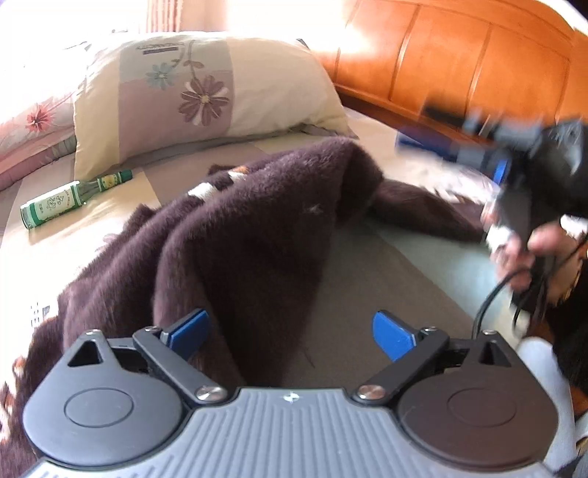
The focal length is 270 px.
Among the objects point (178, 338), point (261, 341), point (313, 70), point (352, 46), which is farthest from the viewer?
point (352, 46)

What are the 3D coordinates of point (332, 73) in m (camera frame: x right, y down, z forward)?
(0.151, -0.682, 0.901)

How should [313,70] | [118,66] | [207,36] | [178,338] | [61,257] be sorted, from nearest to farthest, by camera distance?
[178,338]
[61,257]
[118,66]
[207,36]
[313,70]

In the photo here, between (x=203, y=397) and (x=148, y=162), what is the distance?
541 mm

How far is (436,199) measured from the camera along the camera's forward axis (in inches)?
15.81

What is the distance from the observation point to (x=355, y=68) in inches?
32.17

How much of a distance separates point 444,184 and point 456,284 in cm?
30.2

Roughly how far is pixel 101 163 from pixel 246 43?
0.41m

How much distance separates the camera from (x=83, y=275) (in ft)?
0.77

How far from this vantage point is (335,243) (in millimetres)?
334

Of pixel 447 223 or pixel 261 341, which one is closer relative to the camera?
pixel 261 341

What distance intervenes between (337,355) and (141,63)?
1.959 ft

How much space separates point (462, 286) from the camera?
1.024 ft

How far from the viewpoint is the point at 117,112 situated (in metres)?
0.39

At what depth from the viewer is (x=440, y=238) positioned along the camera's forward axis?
1.241ft

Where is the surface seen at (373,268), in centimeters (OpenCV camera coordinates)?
(9.5, 2.4, 31.3)

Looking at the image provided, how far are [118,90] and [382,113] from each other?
77.7 cm

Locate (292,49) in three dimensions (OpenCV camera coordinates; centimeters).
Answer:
(-0.2, -50.1, 55.8)

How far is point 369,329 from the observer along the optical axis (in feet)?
0.84

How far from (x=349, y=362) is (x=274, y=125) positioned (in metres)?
0.52

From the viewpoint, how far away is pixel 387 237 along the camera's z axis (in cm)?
36.2

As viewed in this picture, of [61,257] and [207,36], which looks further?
[207,36]

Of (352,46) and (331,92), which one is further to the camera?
(352,46)
